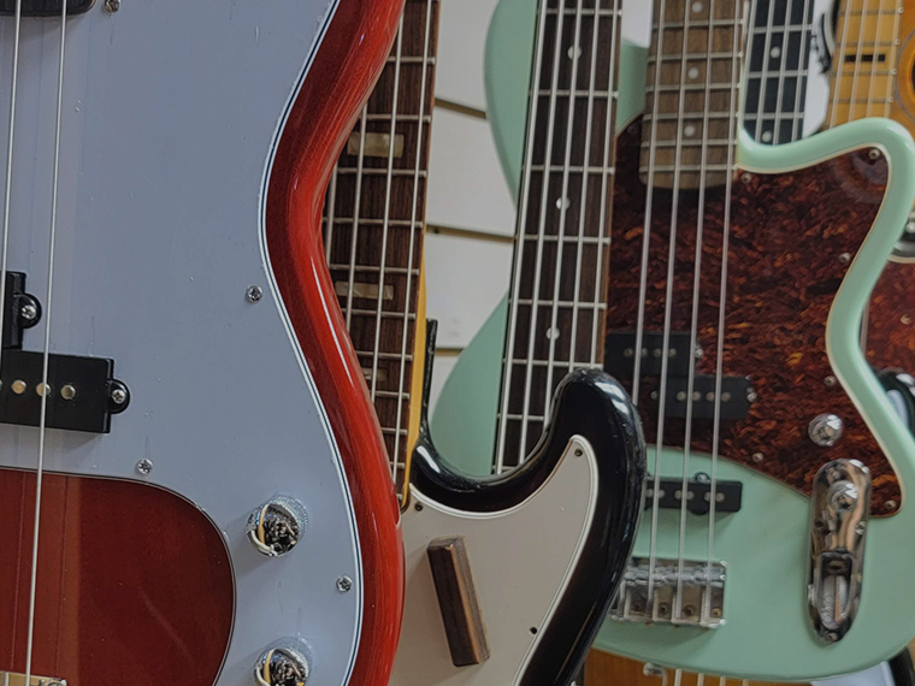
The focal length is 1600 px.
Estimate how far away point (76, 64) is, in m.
0.878
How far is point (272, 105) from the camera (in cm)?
86.1
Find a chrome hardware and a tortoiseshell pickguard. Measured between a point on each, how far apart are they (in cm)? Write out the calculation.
Chrome hardware: at (838, 544), depth ~ 113.3 cm
Tortoiseshell pickguard: at (759, 305), depth ~ 115.3 cm
Difference across the image ~ 18.0 cm
Depth difference = 115.3 - 113.3 = 2.0 cm
Straight-line distance = sqrt(difference across the image**2 + depth difference**2) = sqrt(18.0**2 + 2.0**2) = 18.1 cm
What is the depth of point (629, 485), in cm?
98.7
